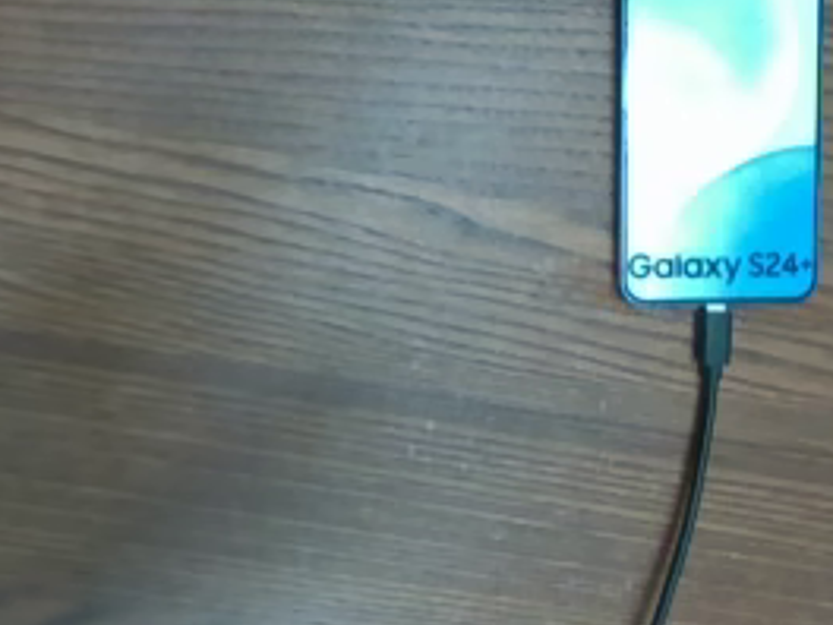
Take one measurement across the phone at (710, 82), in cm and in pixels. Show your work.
Actual span ≈ 7.4 cm
Opposite edges: (620, 82), (818, 82)
Span in pixels = 818 − 620 = 198 px
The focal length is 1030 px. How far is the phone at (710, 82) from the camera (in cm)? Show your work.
Distance = focal length × actual span / span in pixels = 1030 × 7.4 / 198 = 38.5 cm
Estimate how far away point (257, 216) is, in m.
0.356
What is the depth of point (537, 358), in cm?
37.4
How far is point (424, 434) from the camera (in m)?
0.371
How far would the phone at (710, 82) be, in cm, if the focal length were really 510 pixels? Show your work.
Distance = focal length × actual span / span in pixels = 510 × 7.4 / 198 = 19.1 cm
